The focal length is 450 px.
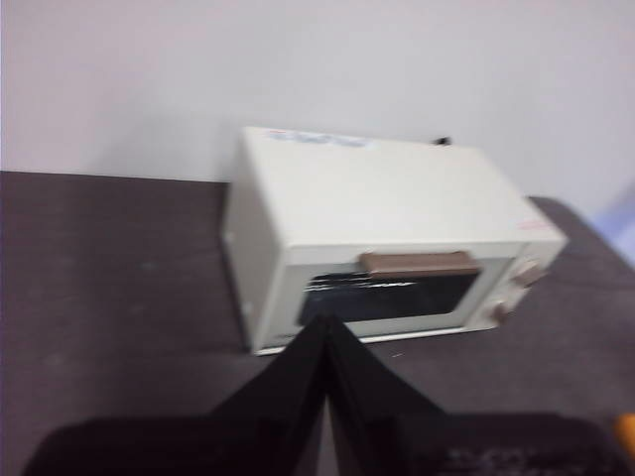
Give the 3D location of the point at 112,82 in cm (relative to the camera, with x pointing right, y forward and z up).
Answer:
(-29.7, 63.4, 21.8)

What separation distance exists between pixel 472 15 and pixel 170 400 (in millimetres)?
708

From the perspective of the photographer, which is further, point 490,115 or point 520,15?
point 490,115

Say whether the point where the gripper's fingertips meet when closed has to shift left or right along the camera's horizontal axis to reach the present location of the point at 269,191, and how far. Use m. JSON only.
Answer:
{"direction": "left", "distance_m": 0.058}

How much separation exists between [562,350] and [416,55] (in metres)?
0.528

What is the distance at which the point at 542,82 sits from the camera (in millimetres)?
866

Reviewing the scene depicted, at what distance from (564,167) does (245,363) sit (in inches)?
35.51

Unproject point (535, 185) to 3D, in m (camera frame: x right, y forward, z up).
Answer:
(0.504, 1.085, 0.126)

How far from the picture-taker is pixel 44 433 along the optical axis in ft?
1.392

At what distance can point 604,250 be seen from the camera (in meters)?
0.998

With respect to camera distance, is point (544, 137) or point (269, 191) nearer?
point (269, 191)

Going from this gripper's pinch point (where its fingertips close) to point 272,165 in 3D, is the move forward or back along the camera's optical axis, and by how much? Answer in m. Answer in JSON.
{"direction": "forward", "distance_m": 0.370}

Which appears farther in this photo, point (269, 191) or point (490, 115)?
point (490, 115)

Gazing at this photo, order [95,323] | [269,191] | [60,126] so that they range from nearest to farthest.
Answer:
[269,191], [95,323], [60,126]

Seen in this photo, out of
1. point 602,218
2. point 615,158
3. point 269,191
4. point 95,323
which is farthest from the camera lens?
point 602,218

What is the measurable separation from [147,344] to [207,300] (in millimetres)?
96

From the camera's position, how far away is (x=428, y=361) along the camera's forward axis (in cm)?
61.8

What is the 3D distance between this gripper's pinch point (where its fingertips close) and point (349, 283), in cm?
36.1

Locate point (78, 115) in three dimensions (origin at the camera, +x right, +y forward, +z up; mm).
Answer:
(-354, 651, 177)

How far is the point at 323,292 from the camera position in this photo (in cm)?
48.0

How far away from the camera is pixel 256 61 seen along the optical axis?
67.3 centimetres

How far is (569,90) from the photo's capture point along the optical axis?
902 mm

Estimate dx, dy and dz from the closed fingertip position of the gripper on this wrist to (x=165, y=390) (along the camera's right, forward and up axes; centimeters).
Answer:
(-17.4, 36.6, -13.4)

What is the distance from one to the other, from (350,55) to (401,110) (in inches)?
6.03

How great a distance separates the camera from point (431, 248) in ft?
1.552

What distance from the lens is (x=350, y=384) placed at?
3.49 inches

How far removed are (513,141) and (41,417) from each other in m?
0.931
